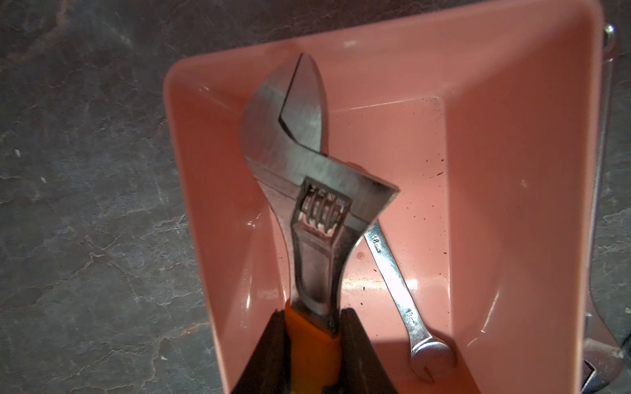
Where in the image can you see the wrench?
(308,191)

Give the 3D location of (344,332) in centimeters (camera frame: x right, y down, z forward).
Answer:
(1.1, 4.6, 8.0)

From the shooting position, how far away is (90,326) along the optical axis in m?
0.212

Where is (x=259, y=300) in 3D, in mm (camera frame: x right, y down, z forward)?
(-35, 63, 141)

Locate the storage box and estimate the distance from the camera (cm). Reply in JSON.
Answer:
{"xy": [511, 171], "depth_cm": 11.1}

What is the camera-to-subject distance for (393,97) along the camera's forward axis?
6.07 inches

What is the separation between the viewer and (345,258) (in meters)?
0.073

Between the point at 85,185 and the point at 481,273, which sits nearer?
the point at 481,273

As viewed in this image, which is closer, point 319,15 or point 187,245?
point 319,15

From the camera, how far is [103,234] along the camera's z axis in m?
0.196

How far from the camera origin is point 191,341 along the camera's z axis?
20.5 centimetres

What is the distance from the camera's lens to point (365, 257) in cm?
17.5

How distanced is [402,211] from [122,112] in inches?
9.20

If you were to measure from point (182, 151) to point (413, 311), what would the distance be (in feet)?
0.623

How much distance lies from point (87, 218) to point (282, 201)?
22.2 cm

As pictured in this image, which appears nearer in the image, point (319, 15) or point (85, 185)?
point (319, 15)

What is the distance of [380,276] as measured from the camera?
0.176m

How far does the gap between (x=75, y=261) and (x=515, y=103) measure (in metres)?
0.342

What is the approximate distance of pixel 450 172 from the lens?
0.160 m
